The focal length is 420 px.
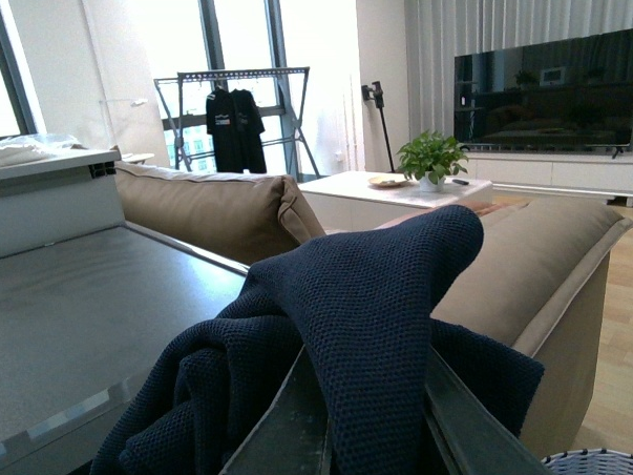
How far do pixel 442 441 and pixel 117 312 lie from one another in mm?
375

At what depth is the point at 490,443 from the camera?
5.9 cm

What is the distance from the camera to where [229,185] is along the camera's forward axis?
0.786 metres

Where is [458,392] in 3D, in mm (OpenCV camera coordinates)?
(23, 25, 67)

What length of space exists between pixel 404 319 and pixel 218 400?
44mm

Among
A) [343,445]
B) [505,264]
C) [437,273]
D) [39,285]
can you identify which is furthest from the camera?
[505,264]

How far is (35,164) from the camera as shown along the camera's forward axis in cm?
59.7

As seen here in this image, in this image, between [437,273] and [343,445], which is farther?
[437,273]

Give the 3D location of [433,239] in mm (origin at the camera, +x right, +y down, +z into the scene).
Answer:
(23, 0, 83)

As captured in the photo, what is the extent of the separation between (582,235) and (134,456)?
968mm

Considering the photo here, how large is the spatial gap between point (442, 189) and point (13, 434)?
2527mm

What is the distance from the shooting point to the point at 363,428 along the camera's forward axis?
0.197 ft

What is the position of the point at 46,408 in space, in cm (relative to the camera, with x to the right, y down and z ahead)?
(-16.6, 10.5, 25.3)

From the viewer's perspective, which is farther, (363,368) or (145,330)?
(145,330)

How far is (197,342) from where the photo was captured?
92mm

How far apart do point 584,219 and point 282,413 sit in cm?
102.7

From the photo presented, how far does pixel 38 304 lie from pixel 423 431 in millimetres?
462

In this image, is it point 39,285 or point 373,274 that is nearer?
point 373,274

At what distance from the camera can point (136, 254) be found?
53.6 cm

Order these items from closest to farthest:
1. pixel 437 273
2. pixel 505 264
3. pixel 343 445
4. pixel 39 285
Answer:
pixel 343 445
pixel 437 273
pixel 39 285
pixel 505 264

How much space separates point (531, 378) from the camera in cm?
9.7

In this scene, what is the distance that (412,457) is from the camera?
0.201ft

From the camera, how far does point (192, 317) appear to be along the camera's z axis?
347 mm
